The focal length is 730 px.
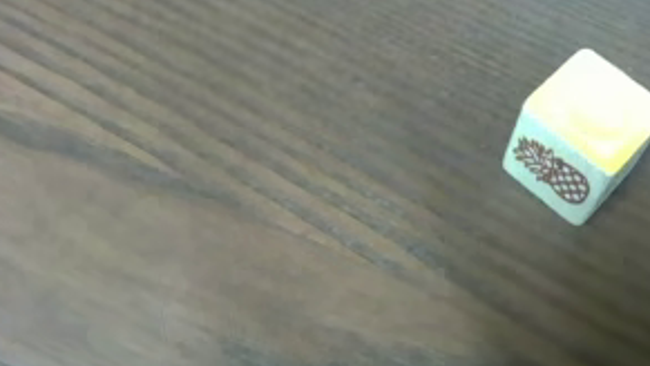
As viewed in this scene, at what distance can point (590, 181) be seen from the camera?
0.583ft

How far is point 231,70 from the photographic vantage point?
0.224m

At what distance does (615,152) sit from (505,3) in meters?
0.084

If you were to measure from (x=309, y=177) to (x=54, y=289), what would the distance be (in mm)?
70

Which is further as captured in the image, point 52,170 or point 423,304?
point 52,170

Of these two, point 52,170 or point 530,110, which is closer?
point 530,110

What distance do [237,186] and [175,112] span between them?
3.0 cm

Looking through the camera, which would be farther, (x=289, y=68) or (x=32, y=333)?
(x=289, y=68)

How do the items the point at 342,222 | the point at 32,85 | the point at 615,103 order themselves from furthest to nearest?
the point at 32,85, the point at 342,222, the point at 615,103

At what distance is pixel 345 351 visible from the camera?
18.0 centimetres

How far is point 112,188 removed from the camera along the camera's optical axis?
205mm

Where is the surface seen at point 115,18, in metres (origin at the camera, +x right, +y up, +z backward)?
(-0.061, 0.048, -0.234)

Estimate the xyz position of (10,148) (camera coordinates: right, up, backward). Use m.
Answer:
(-0.082, 0.008, -0.212)

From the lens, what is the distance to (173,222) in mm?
200

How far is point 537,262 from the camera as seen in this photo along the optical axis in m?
0.191

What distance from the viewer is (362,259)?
7.60 inches

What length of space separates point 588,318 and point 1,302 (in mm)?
148

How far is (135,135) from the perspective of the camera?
0.213m

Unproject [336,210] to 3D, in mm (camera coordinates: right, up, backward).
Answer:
(4, -8, -200)

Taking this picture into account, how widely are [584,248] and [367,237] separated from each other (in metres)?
0.060

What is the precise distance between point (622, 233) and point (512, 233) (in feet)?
0.105

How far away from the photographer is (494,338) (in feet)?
0.593

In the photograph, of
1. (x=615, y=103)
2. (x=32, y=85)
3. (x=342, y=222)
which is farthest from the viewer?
(x=32, y=85)
